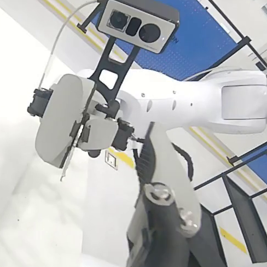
Let me know how far beyond the spot at pixel (8, 40) the spot at pixel (102, 163) sits along the viewing direction. A rough figure will do. Spell it out.
five feet
I'd like the distance from the camera to the spot at pixel (211, 188). A rough figure will do. Spell it out.
eleven feet
What's the range from the camera to the spot at pixel (46, 86)? A rough figure will do. Spell it out.
two feet
Which is farther out, the spot at pixel (230, 59) or the spot at pixel (24, 230)?
the spot at pixel (230, 59)
how about the spot at pixel (265, 177), is it farther than 10 feet from the camera
Answer yes or no.
yes
how far between the spot at pixel (8, 40) and the spot at pixel (102, 163)
A rough figure will do. Spell it out.
five feet
From the spot at pixel (265, 177), how far is the spot at pixel (24, 230)? A rough figure will do. Spell it out.
fifteen feet
